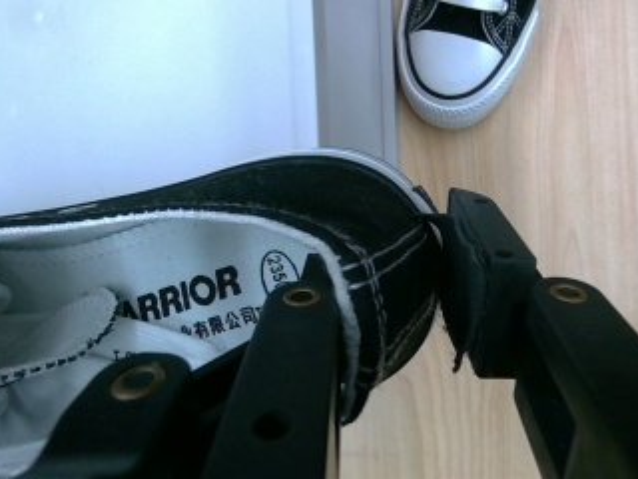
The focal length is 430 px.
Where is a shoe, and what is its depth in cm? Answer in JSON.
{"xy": [463, 36], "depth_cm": 26.9}
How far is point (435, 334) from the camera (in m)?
0.330
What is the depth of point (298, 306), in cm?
7.5
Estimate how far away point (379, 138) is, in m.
0.320
